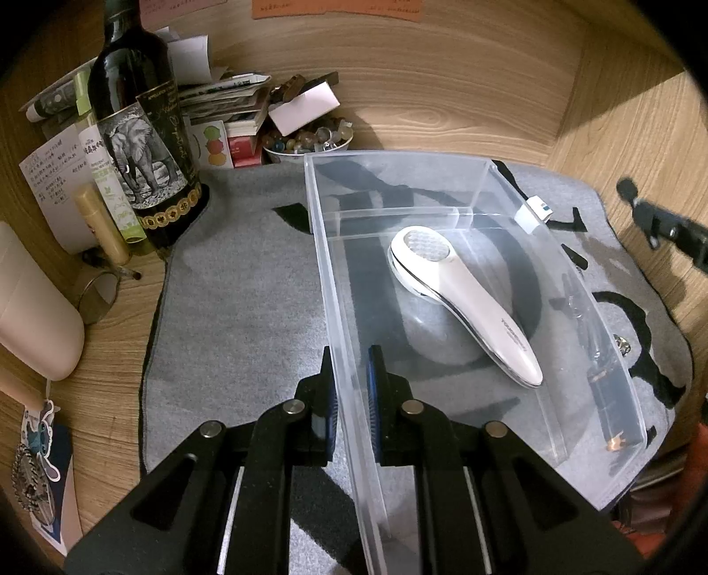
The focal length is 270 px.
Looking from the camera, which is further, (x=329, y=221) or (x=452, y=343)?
(x=329, y=221)

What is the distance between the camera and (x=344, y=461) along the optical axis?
0.13 m

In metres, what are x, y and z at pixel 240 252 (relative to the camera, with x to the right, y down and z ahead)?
(-0.098, -0.029, 0.218)

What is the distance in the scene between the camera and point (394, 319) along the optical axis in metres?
0.19

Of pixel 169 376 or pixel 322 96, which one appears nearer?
pixel 169 376

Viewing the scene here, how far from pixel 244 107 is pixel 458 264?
230mm

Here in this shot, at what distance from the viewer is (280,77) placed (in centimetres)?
25.8

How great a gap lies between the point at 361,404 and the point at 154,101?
9.67 inches

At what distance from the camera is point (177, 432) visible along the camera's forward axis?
13.0 cm

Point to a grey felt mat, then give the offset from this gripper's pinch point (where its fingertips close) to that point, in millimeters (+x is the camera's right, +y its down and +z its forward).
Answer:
(238, 287), offset (-90, -34, 69)

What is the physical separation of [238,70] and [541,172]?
18.30 inches

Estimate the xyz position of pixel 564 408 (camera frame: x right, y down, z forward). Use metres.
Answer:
(0.162, 0.094, 0.147)

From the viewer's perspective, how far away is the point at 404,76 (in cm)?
28.1

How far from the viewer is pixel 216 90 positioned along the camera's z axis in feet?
0.59

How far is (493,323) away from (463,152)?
34.9 centimetres

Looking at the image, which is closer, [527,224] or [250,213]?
[527,224]

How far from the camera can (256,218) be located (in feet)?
0.79

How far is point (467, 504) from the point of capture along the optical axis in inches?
1.59

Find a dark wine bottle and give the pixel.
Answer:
(136,128)
